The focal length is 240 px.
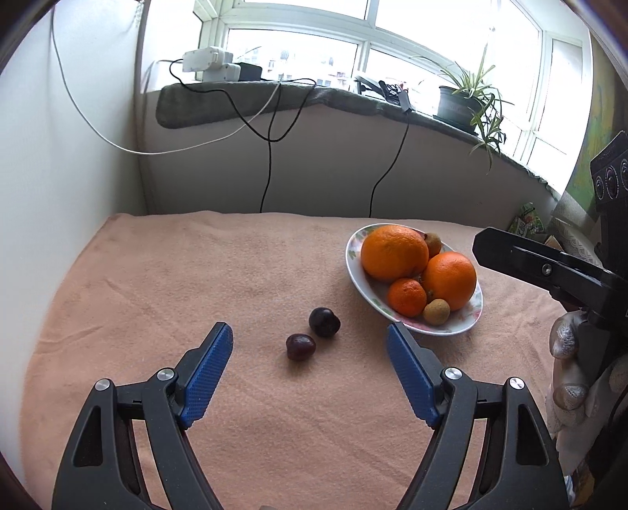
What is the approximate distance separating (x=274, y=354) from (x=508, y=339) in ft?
0.940

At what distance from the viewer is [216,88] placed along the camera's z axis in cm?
31.8

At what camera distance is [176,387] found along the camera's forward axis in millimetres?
65

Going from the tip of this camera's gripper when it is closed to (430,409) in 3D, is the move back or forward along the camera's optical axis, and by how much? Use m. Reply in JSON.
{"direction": "back", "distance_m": 0.071}

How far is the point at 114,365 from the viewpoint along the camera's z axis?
5.55 inches

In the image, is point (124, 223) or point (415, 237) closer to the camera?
point (415, 237)

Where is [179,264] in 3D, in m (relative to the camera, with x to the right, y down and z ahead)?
(-0.146, 0.004, 0.245)

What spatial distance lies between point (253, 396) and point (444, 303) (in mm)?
186

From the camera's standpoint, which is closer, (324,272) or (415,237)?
(415,237)

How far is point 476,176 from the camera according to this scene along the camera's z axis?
53.1 cm

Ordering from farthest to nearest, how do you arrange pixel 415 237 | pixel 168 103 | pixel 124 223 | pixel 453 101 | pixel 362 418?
pixel 453 101
pixel 168 103
pixel 124 223
pixel 415 237
pixel 362 418

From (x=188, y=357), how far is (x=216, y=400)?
0.095 meters

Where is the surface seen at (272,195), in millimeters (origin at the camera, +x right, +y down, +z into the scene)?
(-74, -130, 468)

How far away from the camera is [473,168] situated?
20.17 inches

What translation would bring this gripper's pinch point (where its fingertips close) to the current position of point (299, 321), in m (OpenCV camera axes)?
(-0.009, 0.021, 0.087)

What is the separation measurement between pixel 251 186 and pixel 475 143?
57.0cm

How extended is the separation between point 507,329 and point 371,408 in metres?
0.229

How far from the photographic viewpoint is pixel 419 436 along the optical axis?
0.456 ft

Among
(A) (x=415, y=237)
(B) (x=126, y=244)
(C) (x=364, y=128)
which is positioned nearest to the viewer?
(A) (x=415, y=237)

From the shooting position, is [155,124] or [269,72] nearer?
[155,124]

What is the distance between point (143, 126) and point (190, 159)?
12.7 cm

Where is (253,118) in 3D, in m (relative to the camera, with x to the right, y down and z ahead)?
(-0.097, -0.247, 0.357)

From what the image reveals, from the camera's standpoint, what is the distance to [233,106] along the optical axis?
1.128 feet

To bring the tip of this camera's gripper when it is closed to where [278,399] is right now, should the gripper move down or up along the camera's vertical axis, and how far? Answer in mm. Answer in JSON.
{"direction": "down", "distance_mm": 68}

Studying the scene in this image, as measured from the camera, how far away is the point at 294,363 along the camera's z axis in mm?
185

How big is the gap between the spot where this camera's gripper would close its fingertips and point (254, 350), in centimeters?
8.4

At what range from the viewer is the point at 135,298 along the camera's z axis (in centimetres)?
19.8
